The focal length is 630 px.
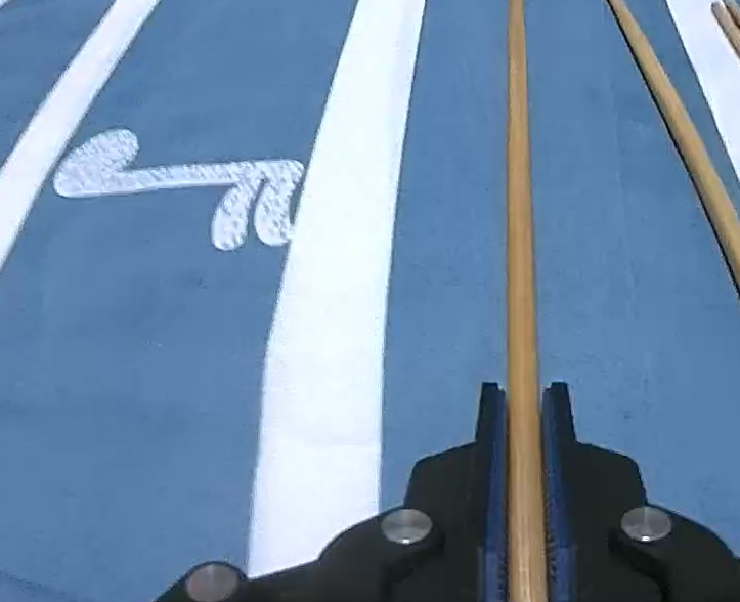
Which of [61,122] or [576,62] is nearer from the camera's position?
[576,62]

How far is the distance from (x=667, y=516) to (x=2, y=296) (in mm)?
194

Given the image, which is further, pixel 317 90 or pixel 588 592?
pixel 317 90

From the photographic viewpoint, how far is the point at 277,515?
132 millimetres

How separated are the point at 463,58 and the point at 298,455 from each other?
0.494 feet

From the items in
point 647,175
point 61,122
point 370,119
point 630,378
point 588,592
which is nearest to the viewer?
point 588,592

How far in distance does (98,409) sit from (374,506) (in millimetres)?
77

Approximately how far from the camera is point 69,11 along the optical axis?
0.941 ft

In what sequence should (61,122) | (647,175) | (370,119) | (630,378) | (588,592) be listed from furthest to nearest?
(61,122)
(370,119)
(647,175)
(630,378)
(588,592)

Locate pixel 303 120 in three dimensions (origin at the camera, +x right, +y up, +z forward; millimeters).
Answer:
(-24, 59, 205)

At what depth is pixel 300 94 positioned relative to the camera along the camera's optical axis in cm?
21.3

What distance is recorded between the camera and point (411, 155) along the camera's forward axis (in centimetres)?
18.9

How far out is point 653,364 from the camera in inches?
5.43

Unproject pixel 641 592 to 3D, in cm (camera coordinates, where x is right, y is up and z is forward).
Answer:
(3.1, -3.7, 6.7)

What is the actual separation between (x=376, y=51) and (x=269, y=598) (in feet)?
0.650

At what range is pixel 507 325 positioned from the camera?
0.493 feet

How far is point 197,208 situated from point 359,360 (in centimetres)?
7.6

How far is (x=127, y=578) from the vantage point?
128 millimetres

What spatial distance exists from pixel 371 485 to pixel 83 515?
0.073 meters

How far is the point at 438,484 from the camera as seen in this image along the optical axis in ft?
0.303

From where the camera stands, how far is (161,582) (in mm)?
127

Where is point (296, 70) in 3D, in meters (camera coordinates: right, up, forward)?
(-0.030, 0.084, 0.222)
